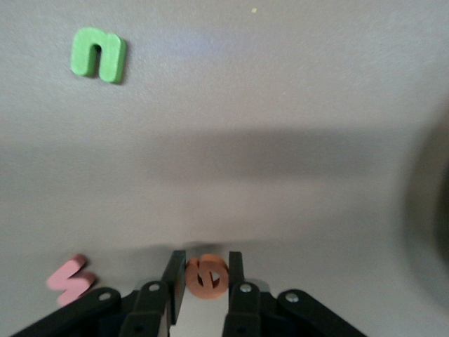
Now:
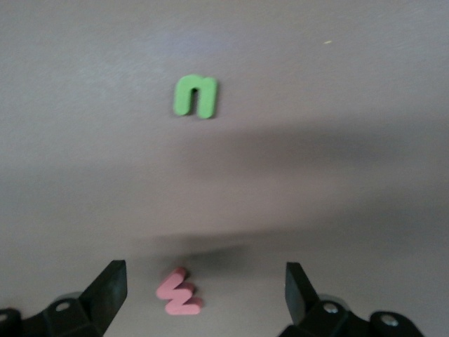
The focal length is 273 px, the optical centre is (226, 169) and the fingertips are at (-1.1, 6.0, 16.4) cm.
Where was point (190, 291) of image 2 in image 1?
[88, 283]
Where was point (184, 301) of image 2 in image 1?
[79, 293]
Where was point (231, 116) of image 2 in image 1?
[143, 85]
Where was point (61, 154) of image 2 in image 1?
out of view
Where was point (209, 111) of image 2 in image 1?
[114, 74]
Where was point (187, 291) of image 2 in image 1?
[85, 282]
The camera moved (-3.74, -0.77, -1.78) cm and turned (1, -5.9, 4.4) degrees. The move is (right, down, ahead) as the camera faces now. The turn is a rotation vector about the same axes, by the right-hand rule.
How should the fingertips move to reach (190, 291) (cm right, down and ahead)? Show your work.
In image 1: (88, 283)
Lens distortion: small
With the camera's turn undone = (88, 283) rotated by (-1, 5.9, -4.4) degrees = (130, 292)
Parallax in x = 130 − 190 = -60 px
Pixels from centre = 130 − 226 = -96 px
Depth = (focal length × move right − pixels from centre × move ahead) / parallax = (273 × (-3.74) − (-96) × (-1.78)) / (-60) = (-1021.02 − 170.88) / (-60) = -1191.9 / (-60) = 19.9 cm
Right of the camera = (x − centre x) × depth / focal length = (190 − 226) × 19.9 / 273 = -2.6 cm
Down from the camera = (y − centre y) × depth / focal length = (291 − 169) × 19.9 / 273 = 8.9 cm
From the fingertips = (right, down, depth) − fingertips = (-2.6, 8.9, 19.9) − (-1.1, 6.0, 16.4) = (-1.5, 2.9, 3.5) cm
Between the fingers? no
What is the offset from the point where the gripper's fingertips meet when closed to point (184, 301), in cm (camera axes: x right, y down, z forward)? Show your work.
In image 1: (79, 293)
Lens distortion: small
With the camera's turn undone = (79, 293) rotated by (-1, 5.9, -4.4) degrees = (122, 302)
Parallax in x = 122 − 184 = -62 px
Pixels from centre = 122 − 226 = -104 px
Depth = (focal length × move right − pixels from centre × move ahead) / parallax = (273 × (-3.74) − (-104) × (-1.78)) / (-62) = (-1021.02 − 185.12) / (-62) = -1206.14 / (-62) = 19.5 cm
Right of the camera = (x − centre x) × depth / focal length = (184 − 226) × 19.5 / 273 = -3.0 cm
Down from the camera = (y − centre y) × depth / focal length = (301 − 169) × 19.5 / 273 = 9.4 cm
From the fingertips = (right, down, depth) − fingertips = (-3.0, 9.4, 19.5) − (-1.1, 6.0, 16.4) = (-1.9, 3.4, 3.1) cm
Between the fingers? no
